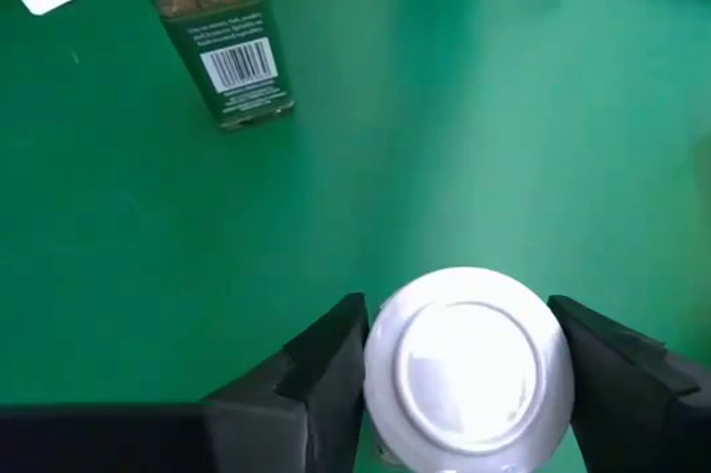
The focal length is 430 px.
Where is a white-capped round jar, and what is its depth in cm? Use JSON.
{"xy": [468, 385], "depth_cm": 8.5}
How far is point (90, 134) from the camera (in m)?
0.23
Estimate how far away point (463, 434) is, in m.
0.08
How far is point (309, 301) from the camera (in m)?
0.20
